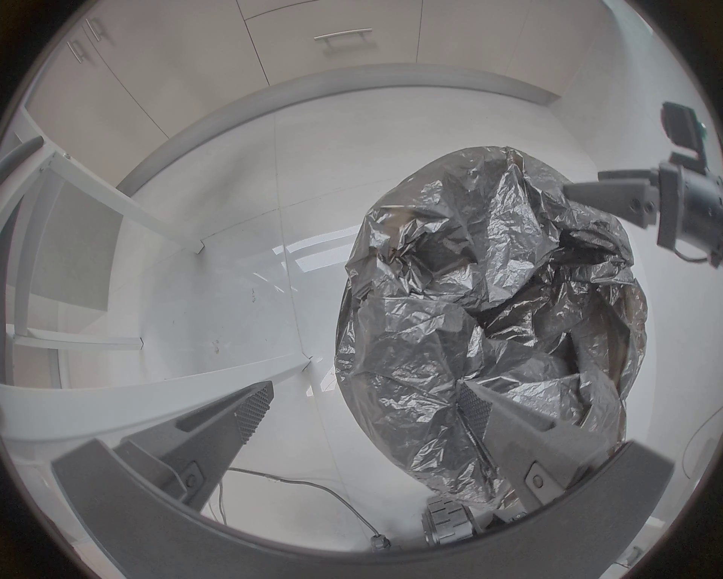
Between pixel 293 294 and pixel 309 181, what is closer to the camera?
pixel 293 294

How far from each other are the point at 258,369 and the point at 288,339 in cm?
15.0

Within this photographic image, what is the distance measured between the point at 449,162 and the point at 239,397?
0.17 meters

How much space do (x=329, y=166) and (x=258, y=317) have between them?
0.38 meters

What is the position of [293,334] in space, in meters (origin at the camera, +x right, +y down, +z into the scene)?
(-0.121, 0.080, 0.333)

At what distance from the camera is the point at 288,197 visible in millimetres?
400

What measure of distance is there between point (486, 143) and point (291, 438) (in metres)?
0.86

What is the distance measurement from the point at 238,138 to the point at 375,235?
0.73 metres

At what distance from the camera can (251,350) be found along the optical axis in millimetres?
331

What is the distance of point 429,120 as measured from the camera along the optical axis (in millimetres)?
443

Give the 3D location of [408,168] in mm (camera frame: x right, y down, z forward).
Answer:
(111, -280, 401)

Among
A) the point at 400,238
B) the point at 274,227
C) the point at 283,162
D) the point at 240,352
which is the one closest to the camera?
the point at 400,238

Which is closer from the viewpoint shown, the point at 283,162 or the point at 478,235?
the point at 478,235

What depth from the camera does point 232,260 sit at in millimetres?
375

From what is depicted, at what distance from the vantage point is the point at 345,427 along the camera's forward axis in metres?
0.29

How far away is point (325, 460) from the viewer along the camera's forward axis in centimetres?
27.8

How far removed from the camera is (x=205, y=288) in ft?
1.20

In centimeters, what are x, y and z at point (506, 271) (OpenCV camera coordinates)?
(8.5, -1.0, 9.7)

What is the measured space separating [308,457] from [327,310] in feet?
0.91

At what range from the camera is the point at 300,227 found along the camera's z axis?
1.248ft

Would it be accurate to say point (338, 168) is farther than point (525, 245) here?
Yes

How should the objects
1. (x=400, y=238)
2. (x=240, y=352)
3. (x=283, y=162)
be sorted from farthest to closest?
(x=283, y=162) → (x=240, y=352) → (x=400, y=238)

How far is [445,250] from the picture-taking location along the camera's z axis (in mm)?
97
